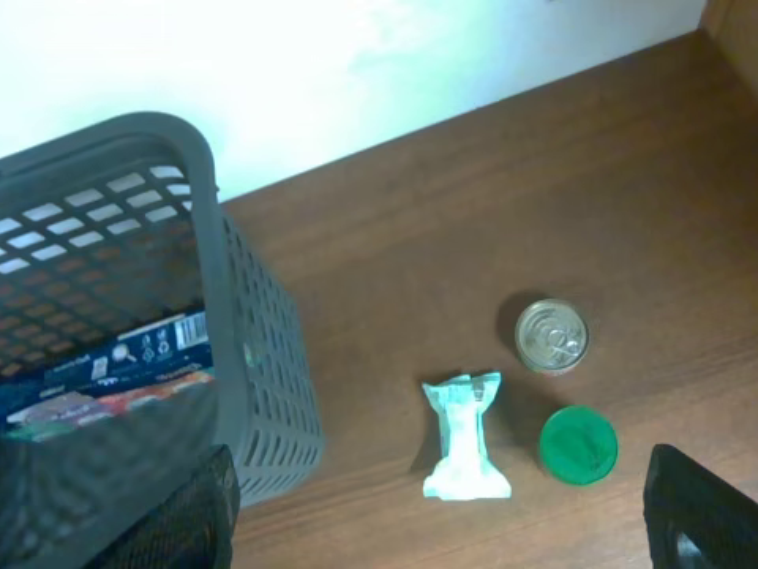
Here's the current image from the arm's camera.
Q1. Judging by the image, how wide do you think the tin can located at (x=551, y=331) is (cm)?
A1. 7.3 centimetres

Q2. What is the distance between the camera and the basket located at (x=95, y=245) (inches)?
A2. It's roughly 18.3 inches from the lens.

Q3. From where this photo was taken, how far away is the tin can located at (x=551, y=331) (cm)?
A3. 52.9 centimetres from the camera.

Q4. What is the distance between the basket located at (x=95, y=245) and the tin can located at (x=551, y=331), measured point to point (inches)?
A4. Around 17.4 inches.

